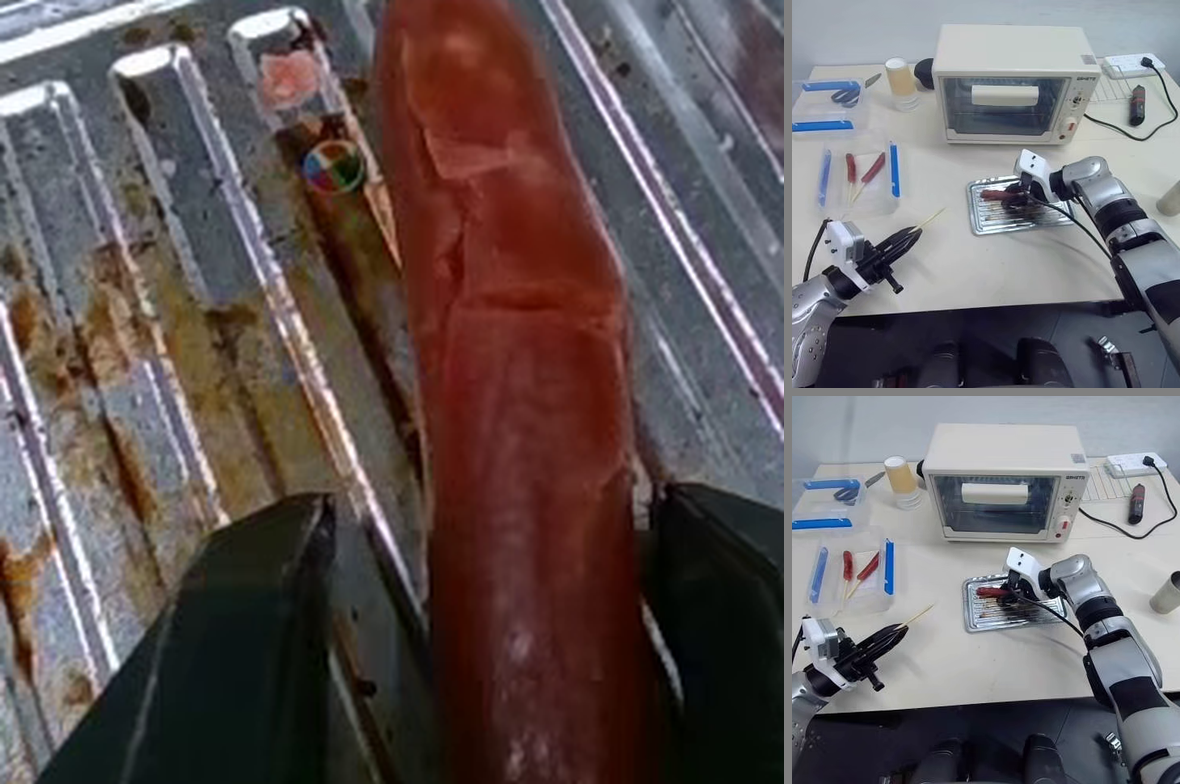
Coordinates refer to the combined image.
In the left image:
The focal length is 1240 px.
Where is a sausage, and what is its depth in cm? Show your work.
Pixel: (522, 619)
Endpoints: (432, 516), (632, 496)
Span in pixels = sqrt((632 - 432)^2 + (516 - 496)^2) = 201 px
Actual span ≈ 1.5 cm
Depth = focal length * actual span / span in pixels = 1240 * 1.5 / 201 = 9.3 cm
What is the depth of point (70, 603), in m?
0.11
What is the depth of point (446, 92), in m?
0.11
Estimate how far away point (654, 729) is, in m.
0.09
